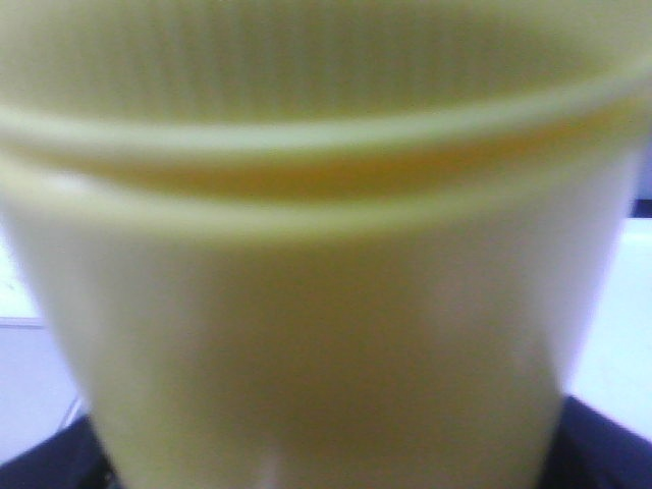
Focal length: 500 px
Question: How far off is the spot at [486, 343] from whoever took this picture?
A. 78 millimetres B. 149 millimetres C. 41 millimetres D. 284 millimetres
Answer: D

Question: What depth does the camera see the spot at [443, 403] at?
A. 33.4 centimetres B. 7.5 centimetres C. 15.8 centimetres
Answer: C

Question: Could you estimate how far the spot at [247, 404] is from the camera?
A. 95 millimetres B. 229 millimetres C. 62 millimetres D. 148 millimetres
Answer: B

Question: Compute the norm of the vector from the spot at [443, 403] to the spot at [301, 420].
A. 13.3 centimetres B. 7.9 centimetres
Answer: B

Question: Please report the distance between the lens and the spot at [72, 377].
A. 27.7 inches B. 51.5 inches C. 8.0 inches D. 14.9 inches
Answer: C

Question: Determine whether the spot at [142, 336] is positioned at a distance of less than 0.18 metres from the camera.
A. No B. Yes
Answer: A

